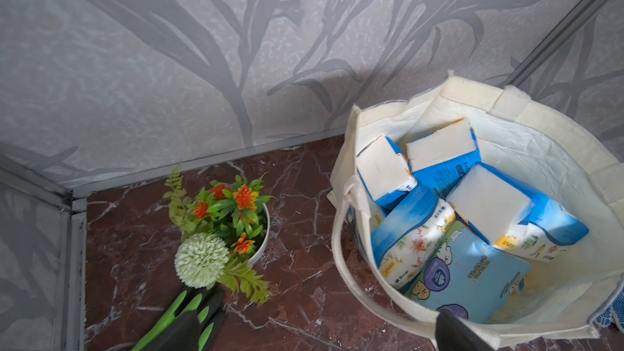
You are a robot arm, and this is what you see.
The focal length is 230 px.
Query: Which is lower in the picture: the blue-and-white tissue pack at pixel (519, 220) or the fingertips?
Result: In the picture, the fingertips appear lower than the blue-and-white tissue pack at pixel (519, 220).
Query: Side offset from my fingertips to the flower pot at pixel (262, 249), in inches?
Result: For the flower pot at pixel (262, 249): 3.6 in to the left.
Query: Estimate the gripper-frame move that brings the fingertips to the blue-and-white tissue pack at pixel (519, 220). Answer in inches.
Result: Measured from the fingertips in the gripper's frame, the blue-and-white tissue pack at pixel (519, 220) lies 8.7 in to the right, 2.2 in down and 6.1 in forward.
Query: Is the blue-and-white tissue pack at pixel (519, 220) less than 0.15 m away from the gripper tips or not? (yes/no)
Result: No.
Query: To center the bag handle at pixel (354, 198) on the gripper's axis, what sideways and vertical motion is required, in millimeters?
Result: In the gripper frame, pointing the fingers straight at the bag handle at pixel (354, 198) calls for a shift of 35 mm to the right and 24 mm down.
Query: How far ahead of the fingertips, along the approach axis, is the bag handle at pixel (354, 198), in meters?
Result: Approximately 0.146 m.
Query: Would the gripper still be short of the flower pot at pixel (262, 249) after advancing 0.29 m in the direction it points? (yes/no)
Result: No.
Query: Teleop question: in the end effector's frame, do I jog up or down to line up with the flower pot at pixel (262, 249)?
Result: In gripper coordinates, the vertical direction toward the flower pot at pixel (262, 249) is down.
